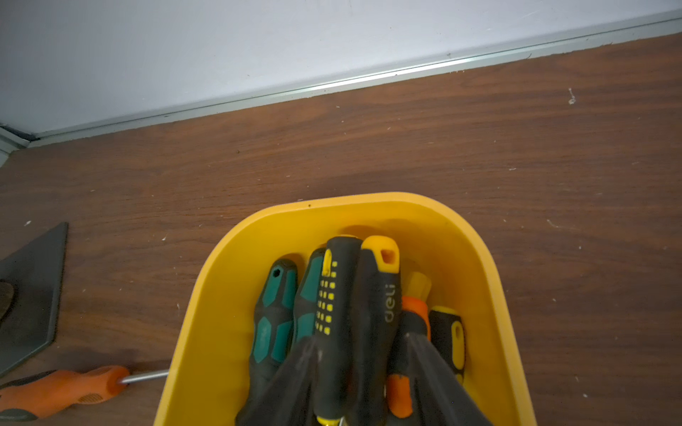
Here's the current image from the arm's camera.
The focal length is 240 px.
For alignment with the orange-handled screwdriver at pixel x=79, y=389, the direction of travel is left.
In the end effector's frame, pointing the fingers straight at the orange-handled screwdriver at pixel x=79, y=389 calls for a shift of 8.3 in to the left and 4.0 in down.
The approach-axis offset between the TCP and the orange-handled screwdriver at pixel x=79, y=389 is 1.7 in.
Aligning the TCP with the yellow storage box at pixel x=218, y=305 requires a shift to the left.
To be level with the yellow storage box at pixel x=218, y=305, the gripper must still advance 1.8 in.
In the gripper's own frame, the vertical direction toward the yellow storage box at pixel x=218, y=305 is down.
